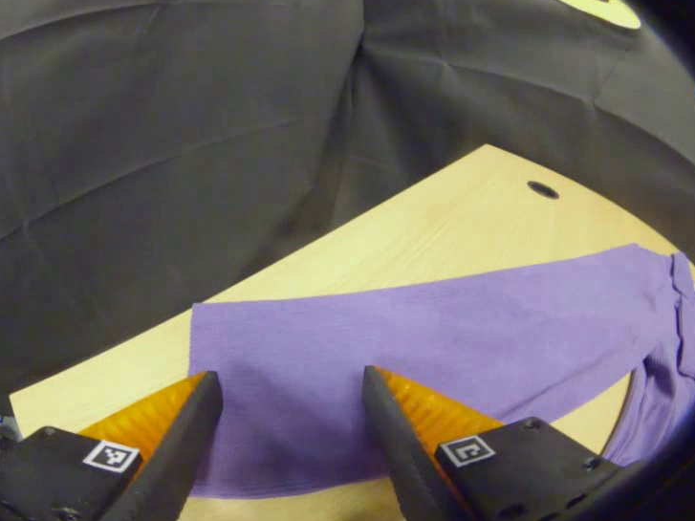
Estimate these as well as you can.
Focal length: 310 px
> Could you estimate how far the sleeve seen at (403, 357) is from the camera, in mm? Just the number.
176
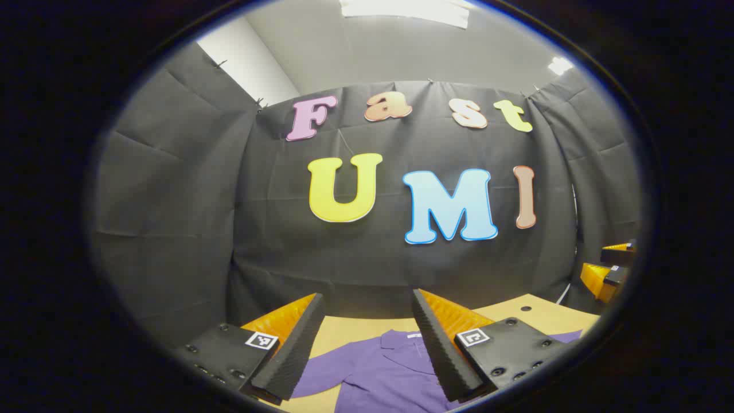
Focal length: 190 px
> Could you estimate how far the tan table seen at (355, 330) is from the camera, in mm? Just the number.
561
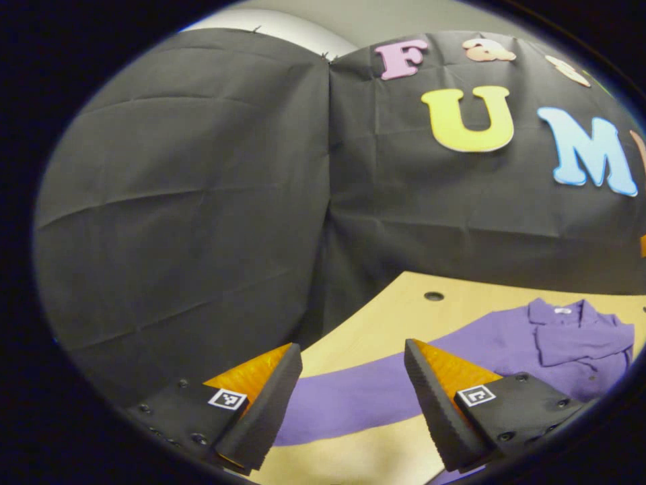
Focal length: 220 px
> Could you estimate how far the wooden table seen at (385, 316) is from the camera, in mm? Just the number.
447
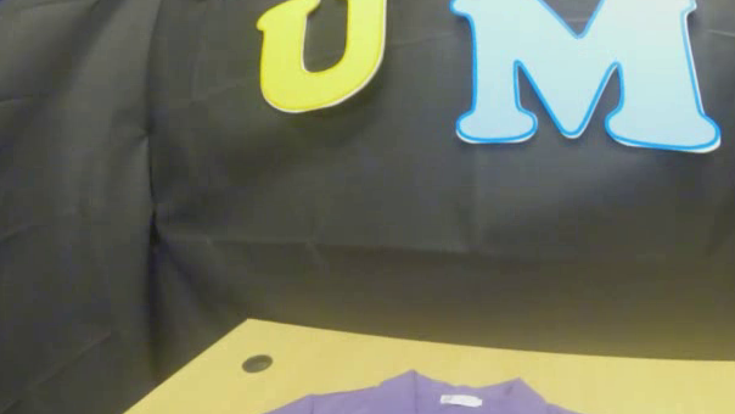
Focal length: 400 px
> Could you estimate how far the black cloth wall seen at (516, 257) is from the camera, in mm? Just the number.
512
